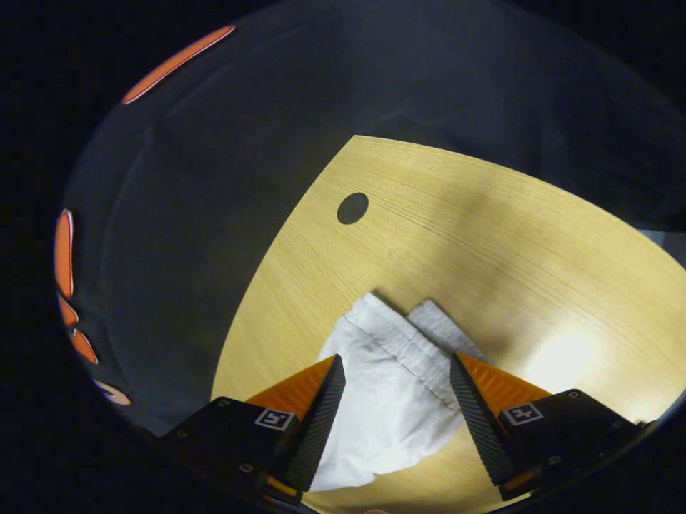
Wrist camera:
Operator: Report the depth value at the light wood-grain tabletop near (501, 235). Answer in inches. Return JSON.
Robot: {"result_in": 7.6}
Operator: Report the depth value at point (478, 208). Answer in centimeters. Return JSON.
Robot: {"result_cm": 21.9}
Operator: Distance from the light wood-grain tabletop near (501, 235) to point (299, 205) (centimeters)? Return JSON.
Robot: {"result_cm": 37.6}
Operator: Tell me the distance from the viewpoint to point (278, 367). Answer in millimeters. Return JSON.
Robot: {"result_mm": 339}
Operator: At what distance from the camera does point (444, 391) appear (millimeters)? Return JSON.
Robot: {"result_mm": 165}
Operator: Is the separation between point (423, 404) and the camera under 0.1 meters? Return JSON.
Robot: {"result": false}
